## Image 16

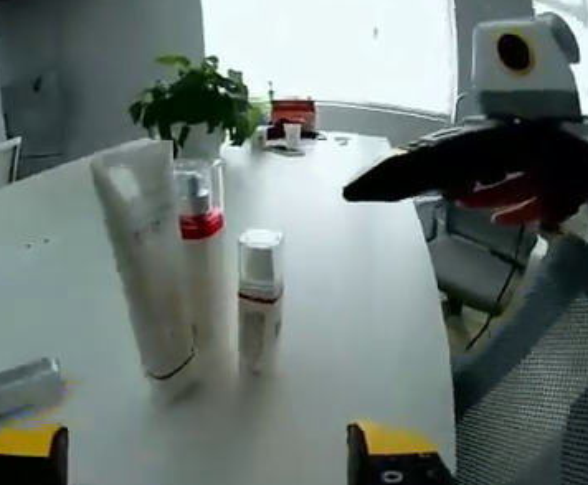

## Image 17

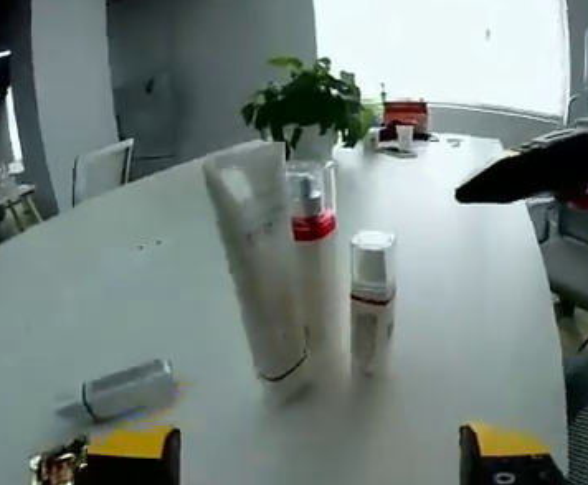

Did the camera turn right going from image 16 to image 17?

no

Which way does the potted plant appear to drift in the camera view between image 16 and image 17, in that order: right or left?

right

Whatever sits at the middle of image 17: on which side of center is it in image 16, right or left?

left

